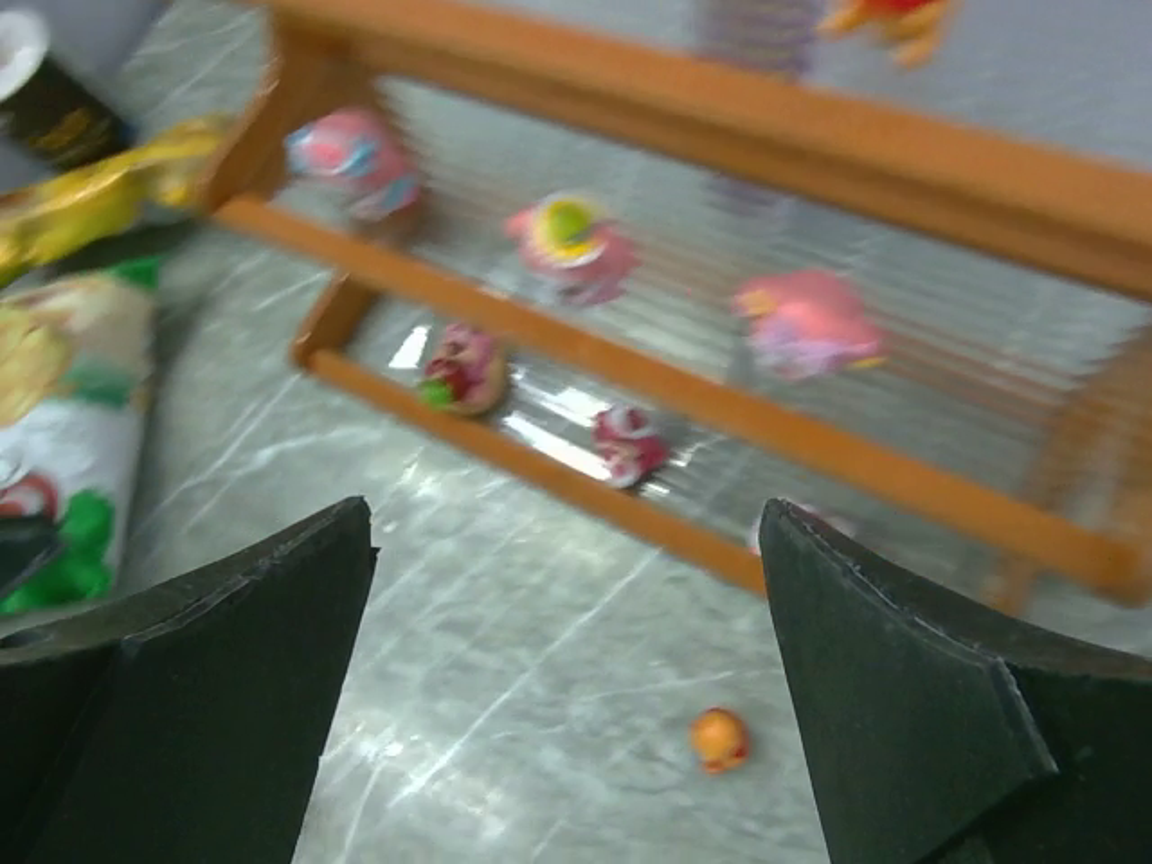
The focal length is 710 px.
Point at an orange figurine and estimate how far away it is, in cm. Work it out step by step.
Pixel: (717, 729)
Edge pixels: (697, 749), (746, 727)
Apparent size = sqrt((746 - 697)^2 + (749 - 727)^2) = 54 px
Physical size: about 2.9 cm
Distance from the camera = focal length * physical size / apparent size = 710 * 2.9 / 54 = 38.1 cm
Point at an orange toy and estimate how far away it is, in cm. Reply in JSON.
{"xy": [913, 26], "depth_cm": 18.4}
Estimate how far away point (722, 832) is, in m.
0.394
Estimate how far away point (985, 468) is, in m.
0.431
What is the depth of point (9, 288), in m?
0.565
